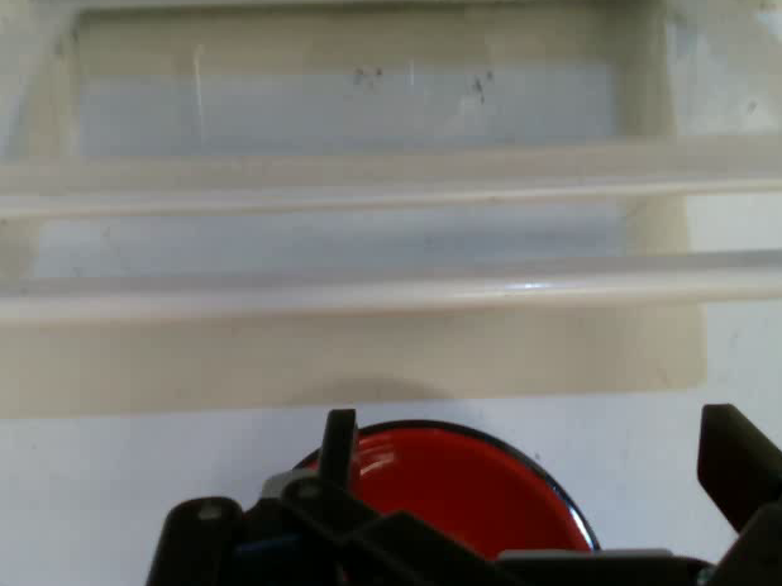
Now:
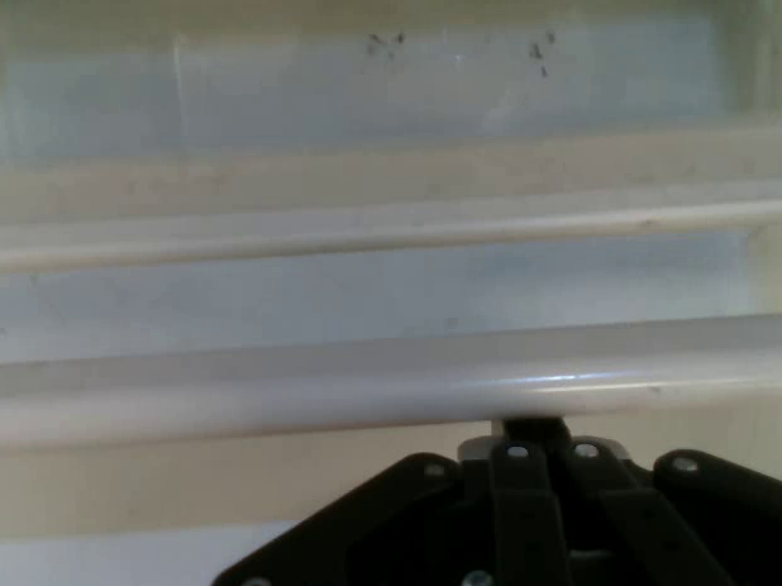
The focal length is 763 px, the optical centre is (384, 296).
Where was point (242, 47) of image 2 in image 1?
[259, 74]
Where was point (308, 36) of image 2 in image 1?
[309, 68]
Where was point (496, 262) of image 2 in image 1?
[441, 237]
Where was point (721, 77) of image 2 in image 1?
[613, 110]
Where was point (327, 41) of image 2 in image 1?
[323, 72]
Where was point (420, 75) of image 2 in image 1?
[392, 100]
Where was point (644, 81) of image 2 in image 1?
[556, 111]
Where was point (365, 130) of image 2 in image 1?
[349, 139]
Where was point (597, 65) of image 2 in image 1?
[523, 98]
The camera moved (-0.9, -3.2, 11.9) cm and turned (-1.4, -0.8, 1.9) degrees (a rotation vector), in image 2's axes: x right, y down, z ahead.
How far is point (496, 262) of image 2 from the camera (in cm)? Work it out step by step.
Same point in image 1: (441, 237)
Lens distortion: small
With the camera's turn undone = (441, 237) rotated by (1.4, 0.8, -1.9) degrees = (450, 216)
Parallax in x = 450 − 496 = -46 px
Pixels from centre = 450 − 384 = 66 px
Depth = (focal length × move right − pixels from centre × move ahead) ÷ parallax = (763 × (-0.9) − 66 × 11.9) ÷ (-46) = (-686.7 − 785.4) ÷ (-46) = -1472.1 ÷ (-46) = 32.0 cm
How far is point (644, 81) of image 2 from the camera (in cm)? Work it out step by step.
Same point in image 1: (556, 111)
Lens distortion: small
With the camera's turn undone = (556, 111) rotated by (1.4, 0.8, -1.9) degrees = (562, 85)
Parallax in x = 562 − 644 = -82 px
Pixels from centre = 562 − 384 = 178 px
Depth = (focal length × move right − pixels from centre × move ahead) ÷ parallax = (763 × (-0.9) − 178 × 11.9) ÷ (-82) = (-686.7 − 2118.2) ÷ (-82) = -2804.9 ÷ (-82) = 34.2 cm
